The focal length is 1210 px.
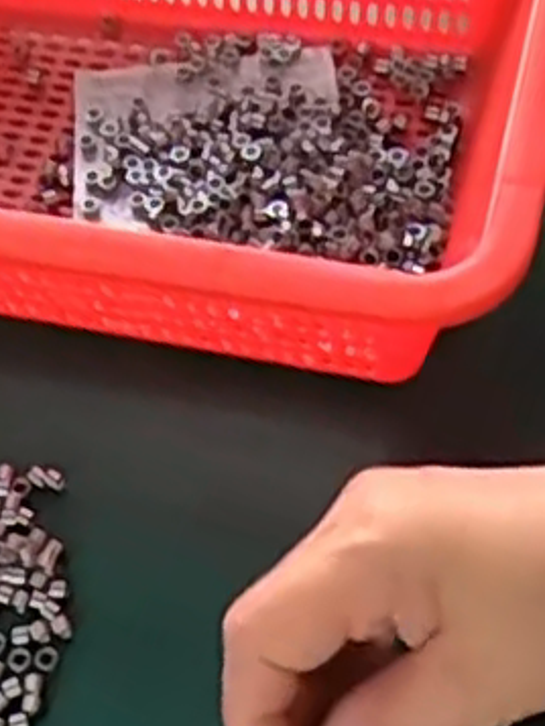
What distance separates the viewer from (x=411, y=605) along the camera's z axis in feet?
0.932

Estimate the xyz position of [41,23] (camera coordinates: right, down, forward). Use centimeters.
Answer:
(-10.5, -15.3, 55.0)

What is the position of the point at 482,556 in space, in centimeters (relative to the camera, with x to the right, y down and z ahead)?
(5.0, 4.6, 28.9)

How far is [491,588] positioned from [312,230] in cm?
19.9

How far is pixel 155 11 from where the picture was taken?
53.8 centimetres

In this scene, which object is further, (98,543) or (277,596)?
(98,543)

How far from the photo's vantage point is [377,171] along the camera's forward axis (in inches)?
18.61

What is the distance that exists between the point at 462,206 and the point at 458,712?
0.221m

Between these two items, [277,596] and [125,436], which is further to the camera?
[125,436]

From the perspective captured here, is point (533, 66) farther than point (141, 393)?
No

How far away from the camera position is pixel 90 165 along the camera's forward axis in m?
0.496

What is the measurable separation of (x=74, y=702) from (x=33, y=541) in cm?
5.6

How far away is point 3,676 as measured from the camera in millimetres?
378

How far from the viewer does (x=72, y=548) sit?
0.405m

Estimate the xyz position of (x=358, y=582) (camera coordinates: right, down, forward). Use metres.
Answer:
(0.020, 0.051, 0.280)

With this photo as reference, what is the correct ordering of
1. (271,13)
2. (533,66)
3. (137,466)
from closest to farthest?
1. (533,66)
2. (137,466)
3. (271,13)

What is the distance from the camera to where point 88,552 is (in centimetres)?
40.4

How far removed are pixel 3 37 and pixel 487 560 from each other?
0.365 metres

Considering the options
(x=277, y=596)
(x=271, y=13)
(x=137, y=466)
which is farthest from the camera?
(x=271, y=13)

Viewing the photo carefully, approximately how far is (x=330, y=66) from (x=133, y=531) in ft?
0.739

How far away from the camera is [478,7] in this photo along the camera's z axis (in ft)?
1.625

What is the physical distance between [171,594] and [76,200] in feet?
0.578

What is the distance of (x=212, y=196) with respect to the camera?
1.555 ft
